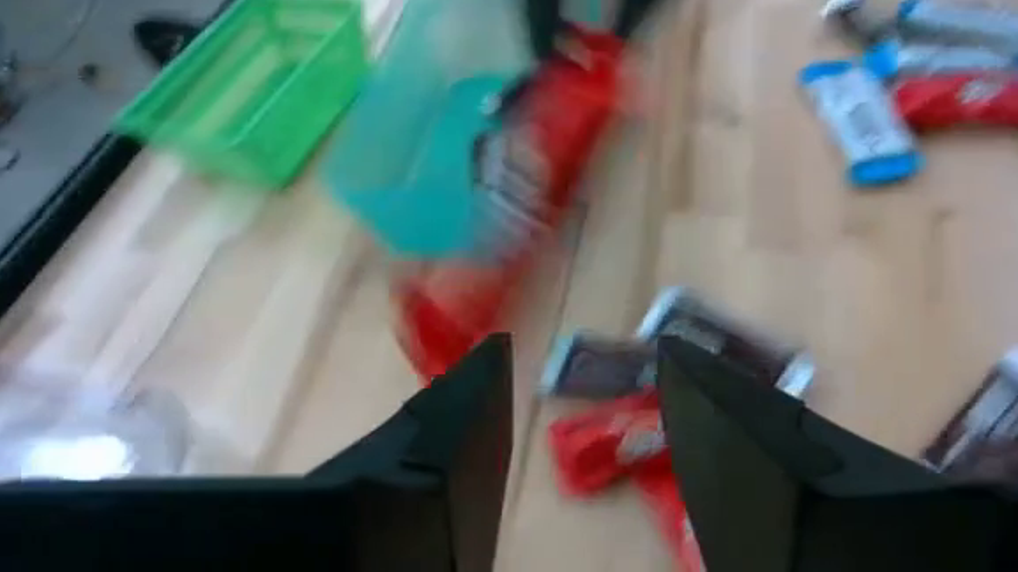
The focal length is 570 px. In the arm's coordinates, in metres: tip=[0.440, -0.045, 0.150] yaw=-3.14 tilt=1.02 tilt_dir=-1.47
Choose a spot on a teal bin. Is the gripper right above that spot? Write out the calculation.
Teal bin: at (398, 168)
Going straight down, the gripper lands at: (619, 538)
Offset right in the picture ≈ -0.118 m
Offset up in the picture ≈ 0.211 m
Picture right, in the arm's axes = (cos(yaw), sin(yaw)) = (cos(-3.14), sin(-3.14)) = (-1.000, -0.002)
Picture up, in the arm's axes = (-sin(yaw), cos(yaw)) = (0.002, -1.000)
Move = offset right * picture right + offset up * picture up = -0.118 * (-1.000, -0.002) + 0.211 * (0.002, -1.000) = (0.118, -0.211) m
New position = tip + move = (0.440, -0.045) + (0.118, -0.211) = (0.558, -0.256) m
Length of the move = sqrt(0.118^2 + (-0.211)^2) = 0.242 m
Lined up (within 0.02 m)? 0.242 >= 0.02, so no
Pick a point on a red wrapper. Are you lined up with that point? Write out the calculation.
Red wrapper: at (960, 97)
Going straight down, the gripper lands at: (619, 538)
Offset right in the picture ≈ 0.201 m
Offset up in the picture ≈ 0.204 m
Picture right, in the arm's axes = (cos(yaw), sin(yaw)) = (cos(-3.14), sin(-3.14)) = (-1.000, -0.002)
Picture up, in the arm's axes = (-sin(yaw), cos(yaw)) = (0.002, -1.000)
Move = offset right * picture right + offset up * picture up = 0.201 * (-1.000, -0.002) + 0.204 * (0.002, -1.000) = (-0.201, -0.204) m
New position = tip + move = (0.440, -0.045) + (-0.201, -0.204) = (0.239, -0.249) m
Length of the move = sqrt((-0.201)^2 + (-0.204)^2) = 0.286 m
Lined up (within 0.02 m)? 0.286 >= 0.02, so no
